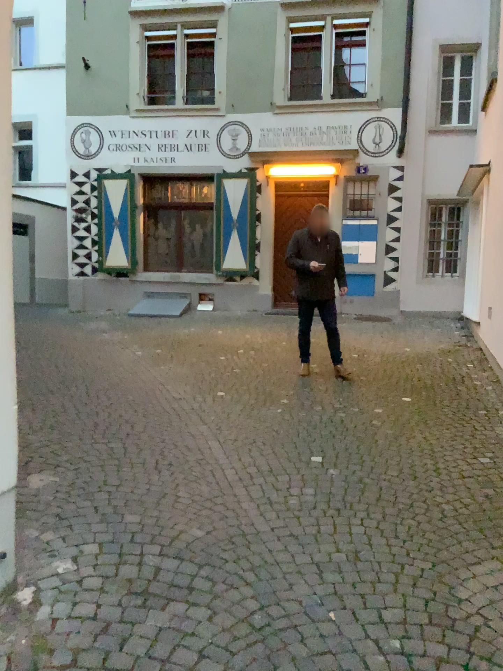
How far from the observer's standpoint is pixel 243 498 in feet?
9.71

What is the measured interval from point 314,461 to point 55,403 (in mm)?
2039

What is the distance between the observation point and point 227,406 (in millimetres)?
4535

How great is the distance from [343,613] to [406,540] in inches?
24.6

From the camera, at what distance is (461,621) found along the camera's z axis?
6.60 feet

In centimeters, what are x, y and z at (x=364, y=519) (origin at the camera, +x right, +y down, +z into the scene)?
(56, 94, 274)

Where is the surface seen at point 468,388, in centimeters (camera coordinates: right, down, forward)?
(193, 53, 492)

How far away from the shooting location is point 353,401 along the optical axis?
467 cm

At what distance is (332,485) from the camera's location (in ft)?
10.3

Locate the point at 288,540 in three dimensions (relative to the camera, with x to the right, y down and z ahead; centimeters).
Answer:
(17, 97, 255)

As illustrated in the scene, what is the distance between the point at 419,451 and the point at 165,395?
2142mm

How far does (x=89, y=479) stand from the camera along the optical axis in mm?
2971

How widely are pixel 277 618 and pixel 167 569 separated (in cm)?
50

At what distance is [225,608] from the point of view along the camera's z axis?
202cm

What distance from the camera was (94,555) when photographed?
225cm

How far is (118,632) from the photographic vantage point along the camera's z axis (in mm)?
1839

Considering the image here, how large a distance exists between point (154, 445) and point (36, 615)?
1734 millimetres
